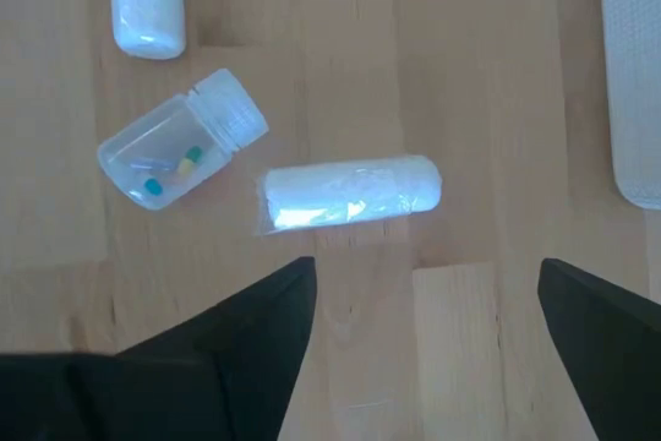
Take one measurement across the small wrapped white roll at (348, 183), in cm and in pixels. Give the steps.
Real span ≈ 2.7 cm
Endpoints: (346, 162), (353, 222)
Span in the image = sqrt((353 - 346)^2 + (222 - 162)^2) = 60 px
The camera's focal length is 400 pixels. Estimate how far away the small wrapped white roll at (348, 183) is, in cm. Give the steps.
Distance = focal length * real span / span in the image = 400 * 2.7 / 60 = 18.0 cm
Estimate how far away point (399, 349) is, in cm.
19.8
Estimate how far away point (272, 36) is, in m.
0.190
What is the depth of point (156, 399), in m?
0.049
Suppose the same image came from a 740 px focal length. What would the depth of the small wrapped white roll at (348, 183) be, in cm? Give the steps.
Distance = focal length * real span / span in the image = 740 * 2.7 / 60 = 33.3 cm
